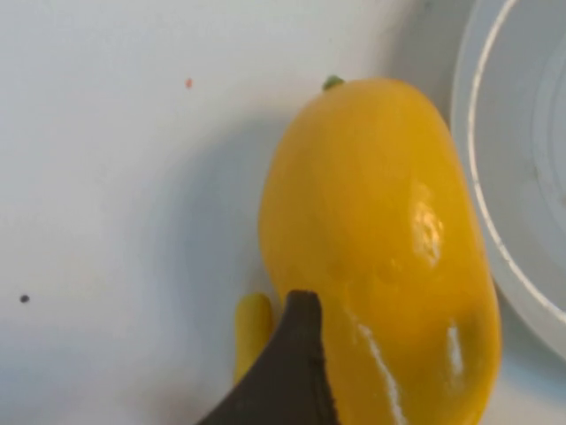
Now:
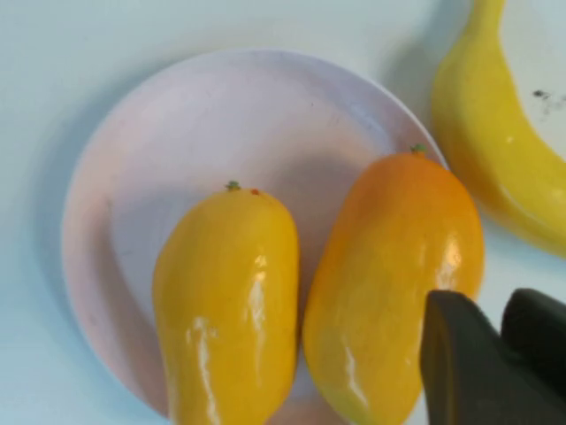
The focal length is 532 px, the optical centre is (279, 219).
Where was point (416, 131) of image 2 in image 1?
out of view
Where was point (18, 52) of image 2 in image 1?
out of view
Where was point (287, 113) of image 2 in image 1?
out of view
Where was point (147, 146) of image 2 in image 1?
out of view
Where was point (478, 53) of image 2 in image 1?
out of view
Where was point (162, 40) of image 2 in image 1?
out of view
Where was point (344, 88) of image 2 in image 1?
out of view
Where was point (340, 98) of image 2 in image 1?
out of view
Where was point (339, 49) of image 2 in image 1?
out of view
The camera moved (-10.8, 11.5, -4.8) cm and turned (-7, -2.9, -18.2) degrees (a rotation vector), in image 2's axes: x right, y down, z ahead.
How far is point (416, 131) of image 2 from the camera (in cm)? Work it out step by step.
In image 1: out of view, so can't triangulate
Estimated depth ~ 23.6 cm
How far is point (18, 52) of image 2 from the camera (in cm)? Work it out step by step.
In image 1: out of view, so can't triangulate
Estimated depth ~ 26.4 cm
